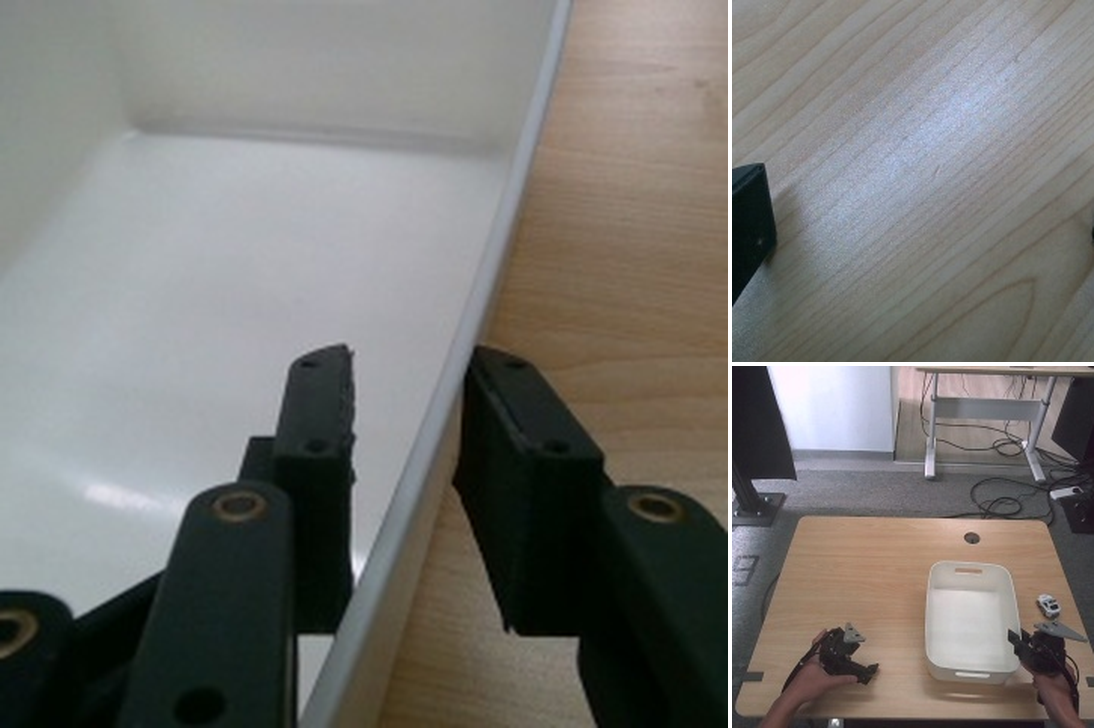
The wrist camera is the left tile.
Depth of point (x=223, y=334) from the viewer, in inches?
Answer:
Relative to the camera, point (x=223, y=334) sits at a depth of 8.6 inches.
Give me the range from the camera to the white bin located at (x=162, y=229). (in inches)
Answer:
The z-distance from the camera to the white bin located at (x=162, y=229) is 9.9 inches.
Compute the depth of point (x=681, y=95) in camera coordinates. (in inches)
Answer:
Looking through the camera, point (x=681, y=95) is about 10.3 inches away.
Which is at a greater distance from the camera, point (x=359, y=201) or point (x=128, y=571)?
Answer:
Comparing point (x=128, y=571) and point (x=359, y=201), the more distant object is point (x=359, y=201).
